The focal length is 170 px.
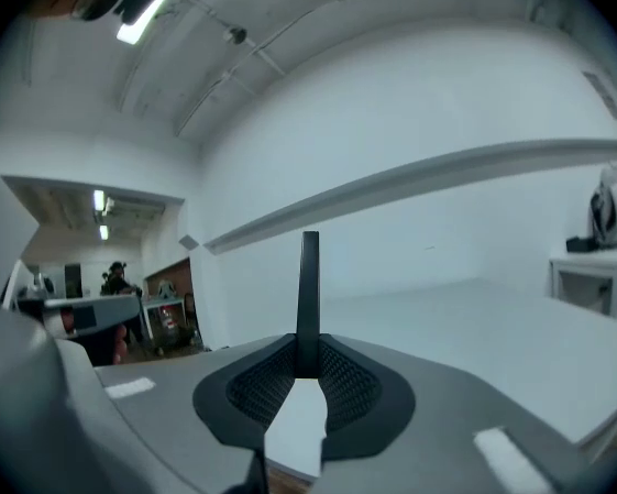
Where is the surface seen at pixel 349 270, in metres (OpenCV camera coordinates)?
(0.268, 0.151, 1.064)

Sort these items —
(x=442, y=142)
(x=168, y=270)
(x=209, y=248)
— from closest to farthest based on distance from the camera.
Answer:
1. (x=442, y=142)
2. (x=209, y=248)
3. (x=168, y=270)

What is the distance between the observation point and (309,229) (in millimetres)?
1218

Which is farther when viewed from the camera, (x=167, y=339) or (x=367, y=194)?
(x=167, y=339)

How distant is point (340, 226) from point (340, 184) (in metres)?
0.28

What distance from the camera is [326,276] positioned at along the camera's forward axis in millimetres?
1145

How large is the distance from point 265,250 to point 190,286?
1.86m

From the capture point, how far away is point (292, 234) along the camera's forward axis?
51.12 inches

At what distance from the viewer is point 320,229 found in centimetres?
117.5

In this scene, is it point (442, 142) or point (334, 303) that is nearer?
point (442, 142)

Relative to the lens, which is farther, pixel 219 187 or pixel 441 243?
pixel 219 187

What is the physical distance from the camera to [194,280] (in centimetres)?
182.8

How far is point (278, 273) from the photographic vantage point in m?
1.36

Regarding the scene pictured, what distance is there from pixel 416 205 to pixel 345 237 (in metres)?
0.48

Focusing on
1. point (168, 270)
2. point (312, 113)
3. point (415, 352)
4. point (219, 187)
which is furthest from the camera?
point (168, 270)

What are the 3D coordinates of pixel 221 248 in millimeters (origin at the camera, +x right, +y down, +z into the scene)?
(-997, 6, 1789)

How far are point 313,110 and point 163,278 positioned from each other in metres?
4.19

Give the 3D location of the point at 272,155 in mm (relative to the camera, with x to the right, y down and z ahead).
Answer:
(-296, -744, 1254)

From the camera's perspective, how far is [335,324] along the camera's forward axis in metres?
1.07

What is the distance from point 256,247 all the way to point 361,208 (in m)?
0.97

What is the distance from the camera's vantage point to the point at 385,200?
95.6cm

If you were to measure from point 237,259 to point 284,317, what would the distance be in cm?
77.9

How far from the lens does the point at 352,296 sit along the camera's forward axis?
3.418 feet
